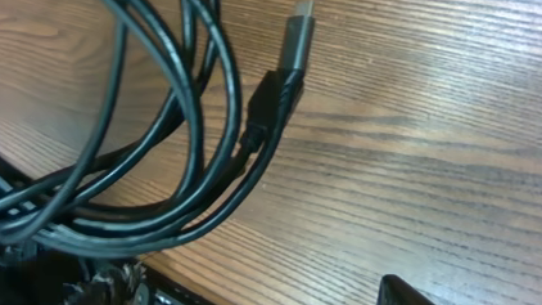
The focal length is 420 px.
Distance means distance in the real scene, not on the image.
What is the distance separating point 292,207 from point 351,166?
5.9cm

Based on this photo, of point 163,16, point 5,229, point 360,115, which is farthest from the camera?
point 163,16

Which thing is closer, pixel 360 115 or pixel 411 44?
pixel 411 44

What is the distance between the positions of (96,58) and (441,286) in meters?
0.36

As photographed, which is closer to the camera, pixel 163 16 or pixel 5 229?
pixel 5 229

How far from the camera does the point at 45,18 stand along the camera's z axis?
436 millimetres

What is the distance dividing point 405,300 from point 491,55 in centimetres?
21.3

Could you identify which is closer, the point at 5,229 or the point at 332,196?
the point at 5,229

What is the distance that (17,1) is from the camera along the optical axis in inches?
17.99

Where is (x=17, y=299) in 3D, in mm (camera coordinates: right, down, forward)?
(-201, 116, 325)

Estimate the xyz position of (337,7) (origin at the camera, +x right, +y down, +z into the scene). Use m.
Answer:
(0.045, -0.100, 0.284)

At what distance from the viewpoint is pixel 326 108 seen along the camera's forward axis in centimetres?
29.9

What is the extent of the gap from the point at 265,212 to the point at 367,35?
0.511ft

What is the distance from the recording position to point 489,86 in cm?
24.8

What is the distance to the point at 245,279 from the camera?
0.36m

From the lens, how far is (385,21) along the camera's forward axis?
27.0 cm

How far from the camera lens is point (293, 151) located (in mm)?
316

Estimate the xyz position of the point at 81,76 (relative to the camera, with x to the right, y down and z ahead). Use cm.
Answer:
(-19.5, -7.8, 41.9)

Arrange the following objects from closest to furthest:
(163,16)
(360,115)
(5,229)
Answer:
1. (5,229)
2. (360,115)
3. (163,16)

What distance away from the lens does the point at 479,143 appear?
255mm

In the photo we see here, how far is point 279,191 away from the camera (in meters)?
0.33

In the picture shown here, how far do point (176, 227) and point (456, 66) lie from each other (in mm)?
203

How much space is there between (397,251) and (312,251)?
0.06 metres
